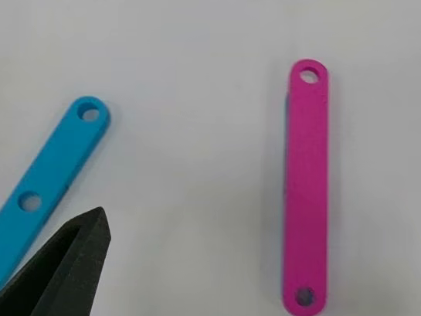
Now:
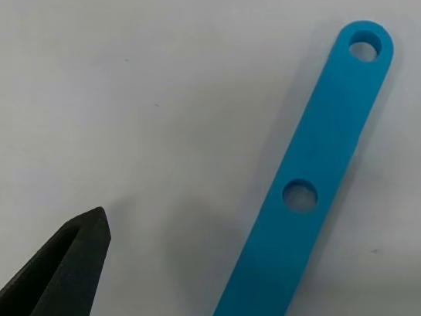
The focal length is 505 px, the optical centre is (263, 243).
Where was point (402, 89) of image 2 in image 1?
[117, 141]
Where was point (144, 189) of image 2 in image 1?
out of view
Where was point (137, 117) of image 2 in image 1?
out of view
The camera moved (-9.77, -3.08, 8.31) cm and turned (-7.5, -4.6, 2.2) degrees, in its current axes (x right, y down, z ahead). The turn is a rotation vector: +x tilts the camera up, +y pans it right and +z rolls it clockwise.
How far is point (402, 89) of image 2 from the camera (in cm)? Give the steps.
In image 1: (117, 141)
Lens distortion: small
With the camera's turn undone = (117, 141) rotated by (7.5, 4.6, -2.2) degrees = (151, 78)
Disparity in x = 151 − 402 = -251 px
Pixels from centre = 151 − 263 = -112 px
Depth = (focal length × move right − pixels from centre × move ahead) / disparity = (505 × (-9.77) − (-112) × 8.31) / (-251) = (-4933.85 − (-930.72)) / (-251) = -4003.13 / (-251) = 15.9 cm
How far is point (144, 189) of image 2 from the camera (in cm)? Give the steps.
In image 1: out of view, so can't triangulate
Depth ≈ 15.1 cm
